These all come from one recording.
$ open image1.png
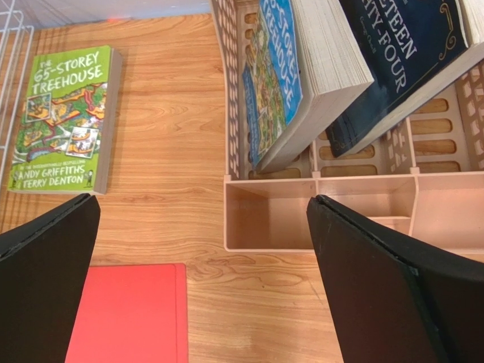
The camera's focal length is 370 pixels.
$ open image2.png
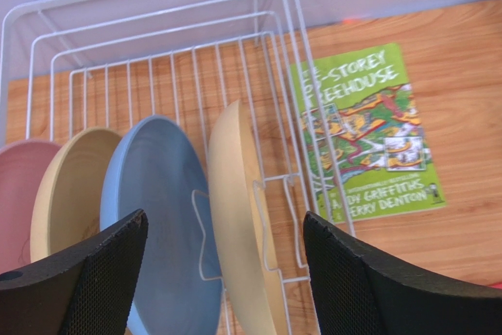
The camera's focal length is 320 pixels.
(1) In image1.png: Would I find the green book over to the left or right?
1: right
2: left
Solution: 2
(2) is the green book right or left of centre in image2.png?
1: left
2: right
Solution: 2
